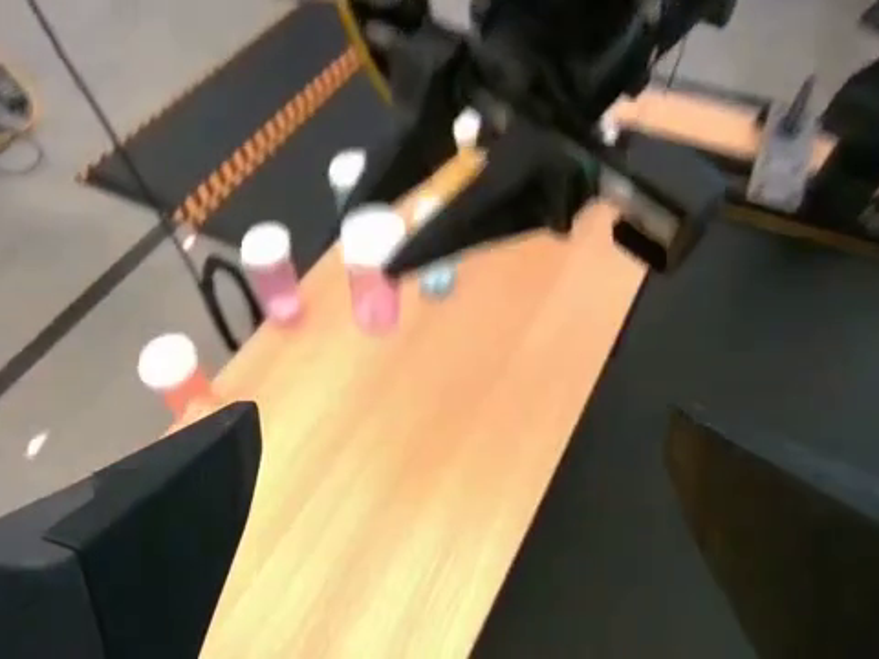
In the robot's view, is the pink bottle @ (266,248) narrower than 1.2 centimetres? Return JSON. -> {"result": false}
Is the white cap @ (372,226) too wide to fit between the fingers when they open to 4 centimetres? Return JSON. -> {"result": false}
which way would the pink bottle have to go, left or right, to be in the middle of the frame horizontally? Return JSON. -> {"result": "right"}
